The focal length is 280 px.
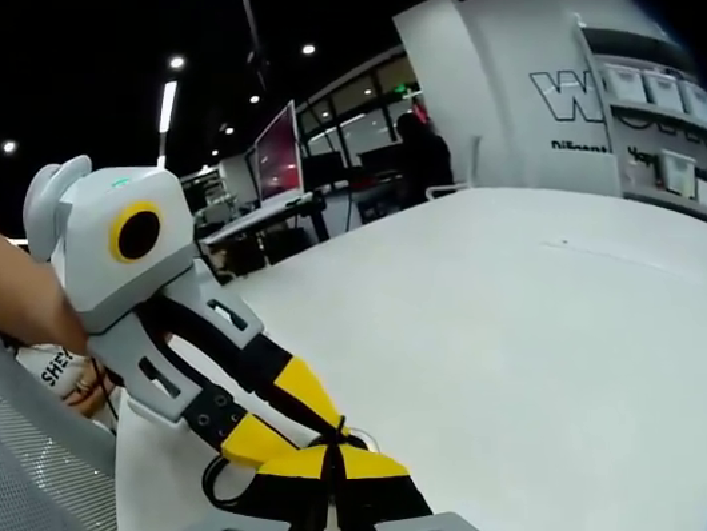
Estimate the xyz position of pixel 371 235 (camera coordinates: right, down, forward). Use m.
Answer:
(0.039, -0.065, 0.611)

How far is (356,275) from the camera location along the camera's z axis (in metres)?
0.398

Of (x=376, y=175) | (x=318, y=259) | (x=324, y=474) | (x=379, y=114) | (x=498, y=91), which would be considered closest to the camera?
(x=324, y=474)

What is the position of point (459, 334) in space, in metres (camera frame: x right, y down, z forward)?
(0.088, 0.054, 0.216)

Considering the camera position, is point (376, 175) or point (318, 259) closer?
point (318, 259)

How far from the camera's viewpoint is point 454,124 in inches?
83.69

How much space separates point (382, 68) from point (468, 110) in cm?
168.4

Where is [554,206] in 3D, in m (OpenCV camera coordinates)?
(0.499, -0.167, 0.566)

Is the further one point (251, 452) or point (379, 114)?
point (379, 114)

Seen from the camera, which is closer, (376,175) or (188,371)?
(188,371)

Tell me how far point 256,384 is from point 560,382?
0.613 feet

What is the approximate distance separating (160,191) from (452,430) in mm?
194

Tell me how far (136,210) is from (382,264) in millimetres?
348

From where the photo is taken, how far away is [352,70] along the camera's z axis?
10.318 feet

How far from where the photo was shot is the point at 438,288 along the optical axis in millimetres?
302

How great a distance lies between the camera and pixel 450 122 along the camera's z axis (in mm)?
2142

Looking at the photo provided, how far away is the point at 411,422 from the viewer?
0.146 metres

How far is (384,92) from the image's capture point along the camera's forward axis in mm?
3138

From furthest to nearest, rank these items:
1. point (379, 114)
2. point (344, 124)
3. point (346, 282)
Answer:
1. point (344, 124)
2. point (379, 114)
3. point (346, 282)

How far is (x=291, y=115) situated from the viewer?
0.584 m

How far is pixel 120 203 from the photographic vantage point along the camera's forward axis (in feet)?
0.279

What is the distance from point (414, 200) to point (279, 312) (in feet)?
6.755

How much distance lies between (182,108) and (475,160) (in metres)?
3.409
